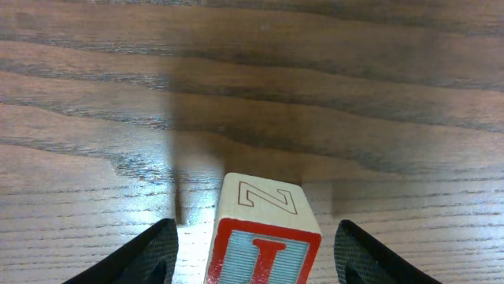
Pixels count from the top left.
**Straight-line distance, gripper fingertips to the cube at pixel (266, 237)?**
2.5 cm away.

